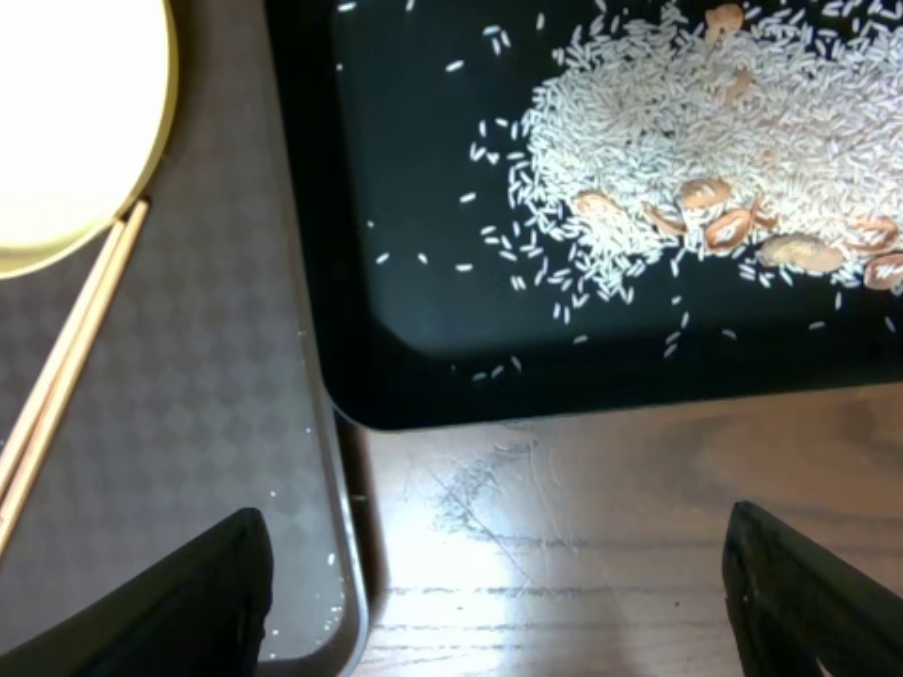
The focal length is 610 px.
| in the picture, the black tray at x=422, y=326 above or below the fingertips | above |
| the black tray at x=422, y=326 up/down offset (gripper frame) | down: 33 mm |
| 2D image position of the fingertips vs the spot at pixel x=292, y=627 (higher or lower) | higher |
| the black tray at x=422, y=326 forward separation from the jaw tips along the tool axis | 165 mm |
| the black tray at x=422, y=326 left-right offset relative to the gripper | left: 28 mm |
